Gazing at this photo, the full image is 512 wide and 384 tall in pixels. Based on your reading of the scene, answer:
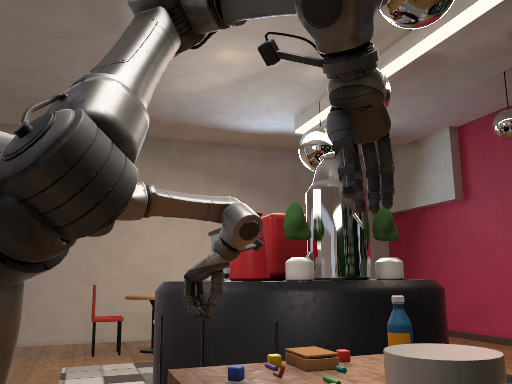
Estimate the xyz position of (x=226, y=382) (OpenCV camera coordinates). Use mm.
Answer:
(-64, 416, 1038)

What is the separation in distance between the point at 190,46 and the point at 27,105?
720.8 cm

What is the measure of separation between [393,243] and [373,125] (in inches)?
381.64

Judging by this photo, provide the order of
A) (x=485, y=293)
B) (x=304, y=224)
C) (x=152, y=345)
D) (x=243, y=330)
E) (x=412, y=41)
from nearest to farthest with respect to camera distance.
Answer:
(x=243, y=330), (x=304, y=224), (x=412, y=41), (x=152, y=345), (x=485, y=293)

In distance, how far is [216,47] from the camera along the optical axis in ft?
17.53

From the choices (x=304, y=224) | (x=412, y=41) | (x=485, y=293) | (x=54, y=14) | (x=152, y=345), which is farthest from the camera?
(x=485, y=293)

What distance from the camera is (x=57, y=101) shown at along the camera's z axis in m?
0.52

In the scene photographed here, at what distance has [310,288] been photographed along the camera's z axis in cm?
309.2

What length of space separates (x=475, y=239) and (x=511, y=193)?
3.304 ft

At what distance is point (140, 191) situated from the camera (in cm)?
99.1

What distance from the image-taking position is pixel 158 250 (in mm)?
8366

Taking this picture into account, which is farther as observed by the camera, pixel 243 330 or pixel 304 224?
pixel 304 224

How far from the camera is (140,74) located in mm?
578

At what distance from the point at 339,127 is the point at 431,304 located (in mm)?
3213

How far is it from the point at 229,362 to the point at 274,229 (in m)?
1.10

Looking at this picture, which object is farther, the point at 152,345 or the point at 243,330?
the point at 152,345

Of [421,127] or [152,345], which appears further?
[421,127]

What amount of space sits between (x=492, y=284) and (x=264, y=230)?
5167 millimetres

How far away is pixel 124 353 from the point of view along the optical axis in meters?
6.64

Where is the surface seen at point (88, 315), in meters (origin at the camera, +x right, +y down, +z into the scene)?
(-2.754, 2.031, 7.808)

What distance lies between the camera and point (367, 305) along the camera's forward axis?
3102mm

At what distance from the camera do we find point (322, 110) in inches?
269.55

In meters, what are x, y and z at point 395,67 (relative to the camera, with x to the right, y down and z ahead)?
(1.530, -1.365, 5.207)
